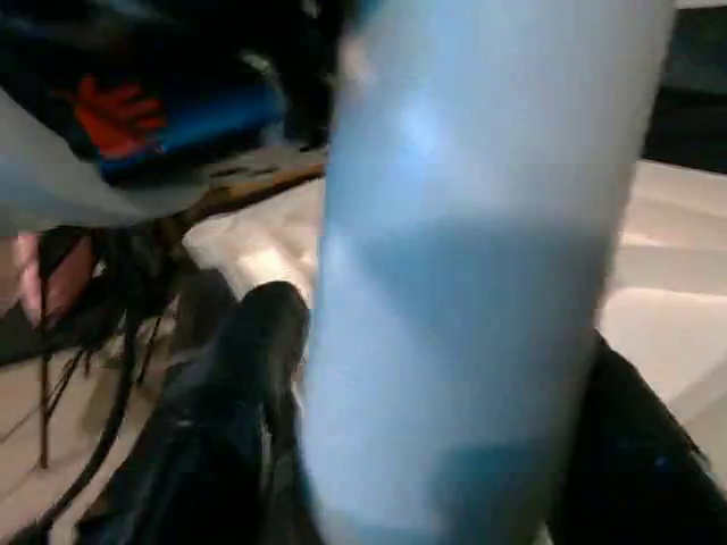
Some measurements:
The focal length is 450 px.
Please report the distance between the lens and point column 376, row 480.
approximately 6.2 centimetres

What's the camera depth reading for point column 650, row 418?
approximately 6.3 centimetres

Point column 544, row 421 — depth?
approximately 6.2 centimetres

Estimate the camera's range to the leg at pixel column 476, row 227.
approximately 5.3 centimetres

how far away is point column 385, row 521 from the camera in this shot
approximately 6.3 centimetres

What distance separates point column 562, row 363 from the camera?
approximately 6.1 centimetres

